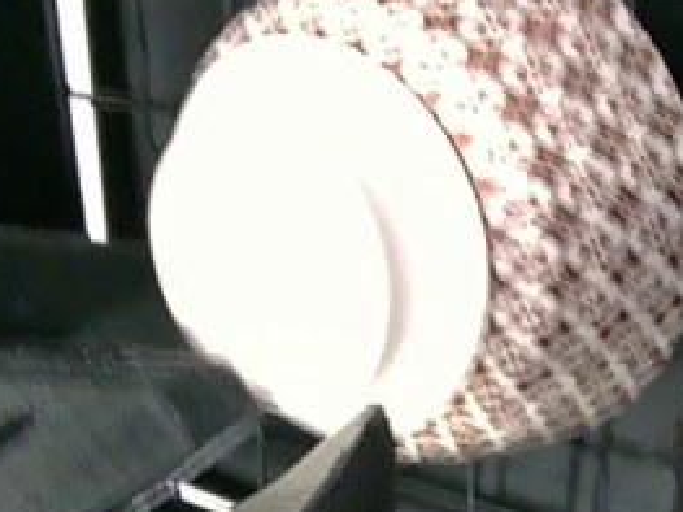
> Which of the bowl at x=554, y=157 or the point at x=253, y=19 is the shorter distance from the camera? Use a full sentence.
Of the bowl at x=554, y=157 and the point at x=253, y=19, the one in front from the camera's view is the bowl at x=554, y=157.
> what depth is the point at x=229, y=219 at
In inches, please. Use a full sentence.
Along the camera's viewing axis, the point at x=229, y=219 is 7 in out.
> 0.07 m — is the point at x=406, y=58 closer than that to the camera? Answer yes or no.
no
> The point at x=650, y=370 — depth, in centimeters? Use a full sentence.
In this image, the depth of the point at x=650, y=370 is roughly 18 cm.
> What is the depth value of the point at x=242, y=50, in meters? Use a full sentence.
The z-distance from the camera to the point at x=242, y=50 is 0.18 m.
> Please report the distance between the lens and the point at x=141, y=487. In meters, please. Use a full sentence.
In camera coordinates, the point at x=141, y=487 has a depth of 0.17 m.
